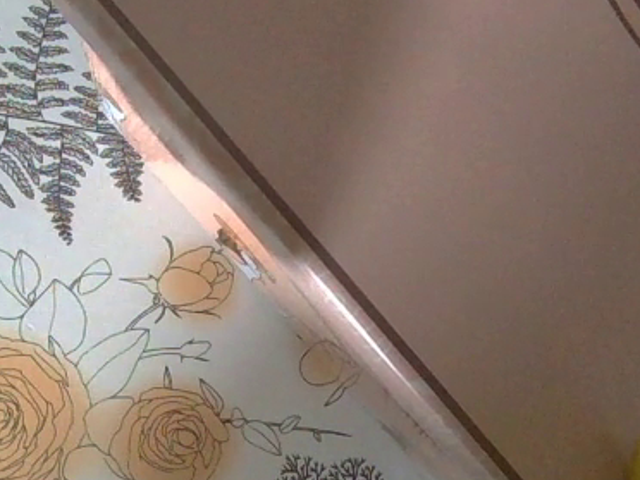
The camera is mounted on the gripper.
sensor-to-pixel (205, 73) distance: 9.2 centimetres
pixel (506, 104) camera range: 11.4 centimetres
pixel (515, 107) camera distance: 11.4 centimetres
d(pixel (76, 207), pixel (515, 107)): 10.5 centimetres
